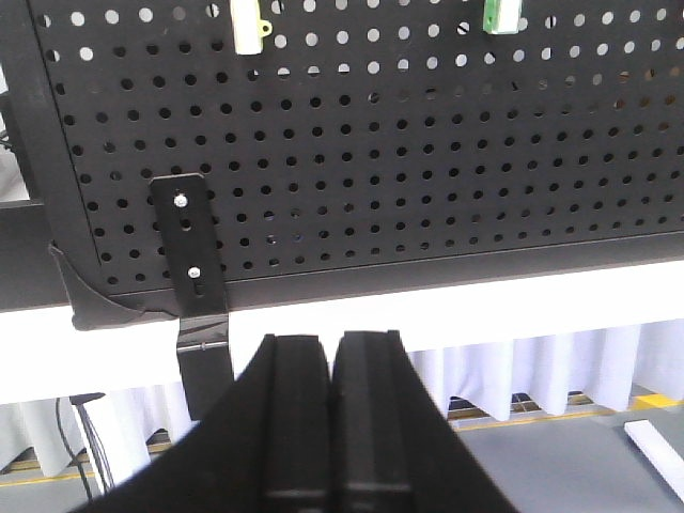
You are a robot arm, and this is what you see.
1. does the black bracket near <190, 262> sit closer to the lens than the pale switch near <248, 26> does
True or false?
False
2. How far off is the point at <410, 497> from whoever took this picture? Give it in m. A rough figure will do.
0.07m
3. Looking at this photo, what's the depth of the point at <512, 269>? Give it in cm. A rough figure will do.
35cm
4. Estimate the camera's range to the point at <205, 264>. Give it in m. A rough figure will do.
0.31m
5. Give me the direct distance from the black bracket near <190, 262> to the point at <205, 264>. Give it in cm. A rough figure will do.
1cm
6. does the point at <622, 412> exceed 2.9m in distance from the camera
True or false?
False
